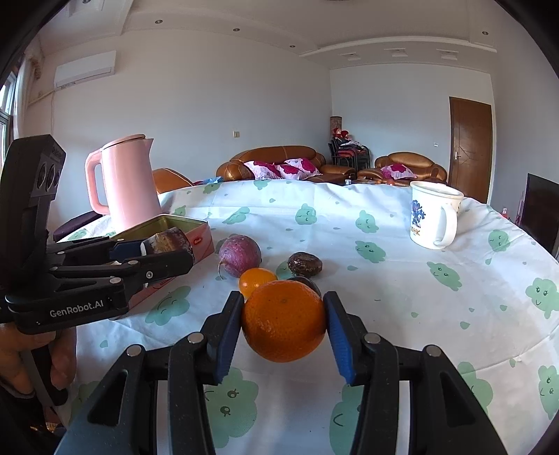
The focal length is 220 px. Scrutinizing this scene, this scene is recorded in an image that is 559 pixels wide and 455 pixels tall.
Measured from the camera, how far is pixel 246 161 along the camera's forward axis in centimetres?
271.5

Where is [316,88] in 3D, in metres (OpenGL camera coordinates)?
(0.701, 3.148, -3.594)

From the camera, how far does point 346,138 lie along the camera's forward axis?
3859 mm

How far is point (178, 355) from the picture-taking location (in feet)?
0.205

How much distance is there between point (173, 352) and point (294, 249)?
25.9 centimetres

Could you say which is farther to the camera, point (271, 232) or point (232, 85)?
point (232, 85)

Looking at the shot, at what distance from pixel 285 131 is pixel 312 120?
2.785 ft

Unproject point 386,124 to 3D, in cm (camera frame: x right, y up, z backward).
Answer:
(205.8, 230.2, -342.9)

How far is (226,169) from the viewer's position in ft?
8.450

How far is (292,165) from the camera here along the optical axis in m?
2.950

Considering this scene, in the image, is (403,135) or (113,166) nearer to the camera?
(113,166)

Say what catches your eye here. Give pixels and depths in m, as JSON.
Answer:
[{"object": "tablecloth", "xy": [402, 287], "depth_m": 0.215}, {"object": "orange", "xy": [284, 320], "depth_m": 0.098}]

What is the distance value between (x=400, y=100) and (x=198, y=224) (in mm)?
4500

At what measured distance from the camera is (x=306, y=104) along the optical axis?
355.3cm

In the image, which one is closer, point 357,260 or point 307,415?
point 307,415

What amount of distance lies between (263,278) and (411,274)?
7.26 inches

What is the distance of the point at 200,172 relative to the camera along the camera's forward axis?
8.483 ft

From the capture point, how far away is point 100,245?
134 mm
